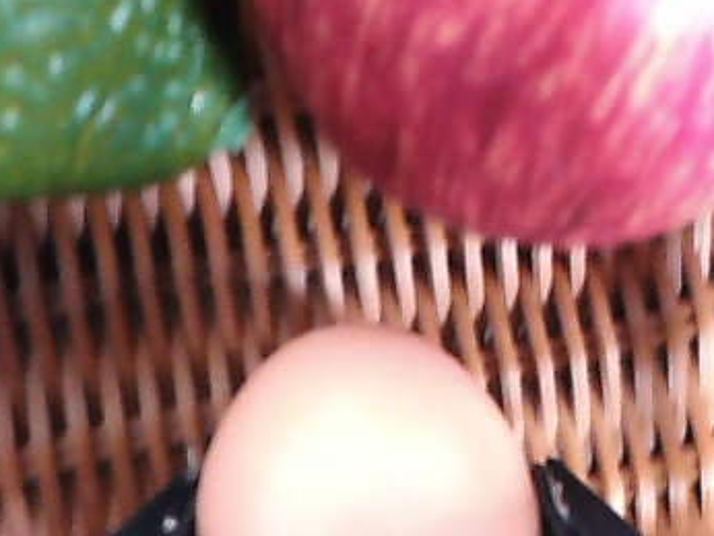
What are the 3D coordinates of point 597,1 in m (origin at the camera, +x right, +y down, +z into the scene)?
(0.018, -0.020, 0.070)

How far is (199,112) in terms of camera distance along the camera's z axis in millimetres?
107

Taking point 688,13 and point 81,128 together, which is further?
point 81,128

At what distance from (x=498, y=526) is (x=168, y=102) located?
6.0cm

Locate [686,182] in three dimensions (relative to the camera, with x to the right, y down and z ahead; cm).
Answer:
(3.0, -0.8, 8.5)

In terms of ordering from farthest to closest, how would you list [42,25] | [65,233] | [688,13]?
[65,233] → [42,25] → [688,13]

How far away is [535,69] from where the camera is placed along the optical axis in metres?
0.07

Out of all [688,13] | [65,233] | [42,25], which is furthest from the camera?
[65,233]

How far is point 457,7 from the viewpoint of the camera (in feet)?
0.24

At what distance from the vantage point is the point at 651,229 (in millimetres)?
99

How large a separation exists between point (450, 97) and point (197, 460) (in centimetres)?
7.9

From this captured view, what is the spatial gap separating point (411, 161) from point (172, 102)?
0.094 feet

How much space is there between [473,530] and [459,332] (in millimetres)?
42

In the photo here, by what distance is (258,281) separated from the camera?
0.14 metres

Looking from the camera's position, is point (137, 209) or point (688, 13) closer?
point (688, 13)

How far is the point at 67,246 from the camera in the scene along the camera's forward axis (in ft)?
0.45

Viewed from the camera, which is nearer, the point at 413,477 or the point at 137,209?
the point at 413,477

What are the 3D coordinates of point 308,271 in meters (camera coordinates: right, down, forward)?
(-0.007, 0.000, 0.140)

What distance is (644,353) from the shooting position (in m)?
0.14

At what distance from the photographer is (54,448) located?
13.7 centimetres

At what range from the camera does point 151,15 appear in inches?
3.80

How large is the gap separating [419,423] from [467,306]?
3.8cm
